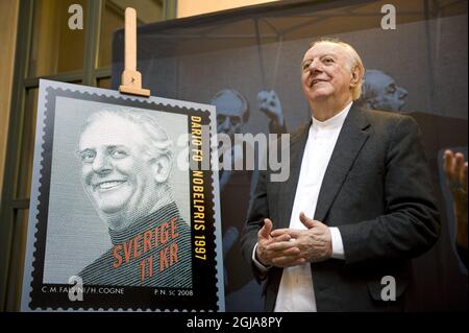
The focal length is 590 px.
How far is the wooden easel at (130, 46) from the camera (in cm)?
221.7
